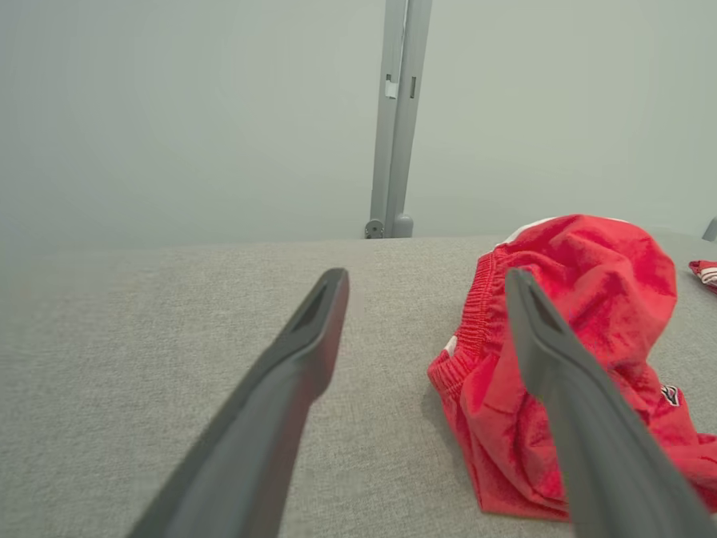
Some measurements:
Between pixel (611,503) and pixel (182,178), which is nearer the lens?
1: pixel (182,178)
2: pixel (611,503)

2

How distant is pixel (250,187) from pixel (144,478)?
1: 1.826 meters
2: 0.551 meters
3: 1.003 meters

2

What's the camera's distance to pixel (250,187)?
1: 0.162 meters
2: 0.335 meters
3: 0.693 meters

3

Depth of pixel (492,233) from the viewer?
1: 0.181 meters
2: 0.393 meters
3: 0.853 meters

3

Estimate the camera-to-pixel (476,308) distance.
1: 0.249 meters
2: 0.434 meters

1

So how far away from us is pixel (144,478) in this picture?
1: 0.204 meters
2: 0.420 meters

1

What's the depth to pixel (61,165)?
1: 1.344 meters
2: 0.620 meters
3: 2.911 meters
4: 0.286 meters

2

